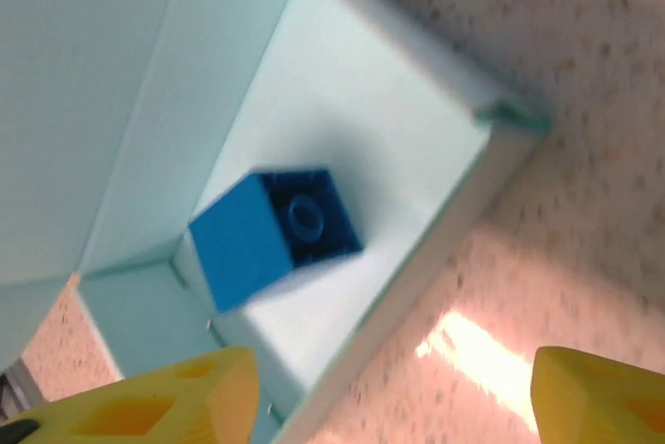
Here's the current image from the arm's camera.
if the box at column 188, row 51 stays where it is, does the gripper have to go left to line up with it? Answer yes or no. Yes.
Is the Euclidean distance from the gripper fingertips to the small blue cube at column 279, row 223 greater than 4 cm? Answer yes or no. Yes.
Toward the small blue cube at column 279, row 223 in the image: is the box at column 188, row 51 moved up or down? down
